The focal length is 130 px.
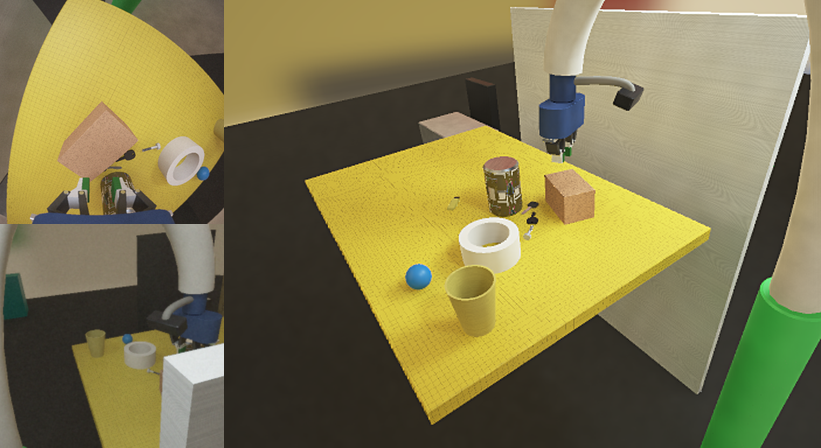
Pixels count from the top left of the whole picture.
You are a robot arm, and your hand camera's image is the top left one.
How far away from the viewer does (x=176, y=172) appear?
0.953 ft

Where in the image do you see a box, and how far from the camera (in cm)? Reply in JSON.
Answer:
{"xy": [96, 143], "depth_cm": 18.0}

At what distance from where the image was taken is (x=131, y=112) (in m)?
0.25

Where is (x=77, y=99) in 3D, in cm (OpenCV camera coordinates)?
(-5.8, -2.1, 22.5)

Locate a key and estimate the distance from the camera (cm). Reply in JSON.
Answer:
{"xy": [127, 156], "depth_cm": 26.7}

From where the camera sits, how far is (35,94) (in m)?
0.21

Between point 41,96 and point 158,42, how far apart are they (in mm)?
237

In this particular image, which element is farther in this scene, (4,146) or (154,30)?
(4,146)

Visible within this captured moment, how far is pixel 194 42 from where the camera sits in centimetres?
56.4

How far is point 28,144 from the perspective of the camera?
9.02 inches

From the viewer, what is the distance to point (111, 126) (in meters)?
0.18

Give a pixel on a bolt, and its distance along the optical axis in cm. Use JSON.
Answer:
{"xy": [156, 146], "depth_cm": 26.7}

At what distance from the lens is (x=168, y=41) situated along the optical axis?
0.735ft

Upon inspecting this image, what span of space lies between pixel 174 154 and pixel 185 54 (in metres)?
0.20

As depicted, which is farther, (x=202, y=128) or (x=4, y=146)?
(x=4, y=146)

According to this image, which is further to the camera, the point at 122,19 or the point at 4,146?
the point at 4,146

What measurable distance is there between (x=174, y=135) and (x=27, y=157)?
0.33m

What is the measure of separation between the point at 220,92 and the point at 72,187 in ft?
1.47

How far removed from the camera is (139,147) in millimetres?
270

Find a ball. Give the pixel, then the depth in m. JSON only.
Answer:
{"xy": [203, 173], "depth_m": 0.299}

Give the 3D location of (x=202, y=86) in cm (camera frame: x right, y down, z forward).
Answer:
(21.1, -6.1, 26.1)
